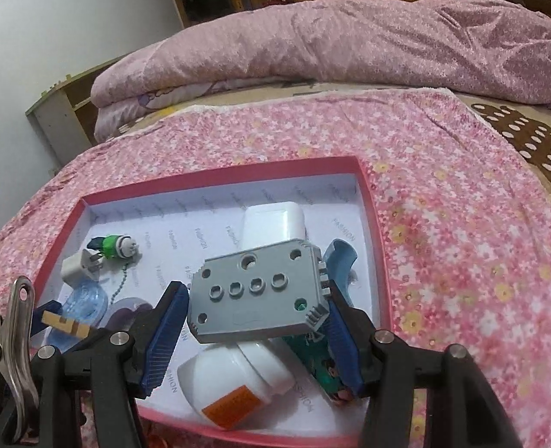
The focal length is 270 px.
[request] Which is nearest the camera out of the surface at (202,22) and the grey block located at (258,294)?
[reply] grey block located at (258,294)
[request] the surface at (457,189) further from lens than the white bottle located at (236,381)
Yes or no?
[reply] Yes
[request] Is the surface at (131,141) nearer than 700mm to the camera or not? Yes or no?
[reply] Yes
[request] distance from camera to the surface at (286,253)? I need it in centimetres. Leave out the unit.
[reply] 11.5
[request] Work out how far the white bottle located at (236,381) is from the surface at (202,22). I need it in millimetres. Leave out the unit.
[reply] 3392
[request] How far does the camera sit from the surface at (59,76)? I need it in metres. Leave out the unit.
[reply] 1.086
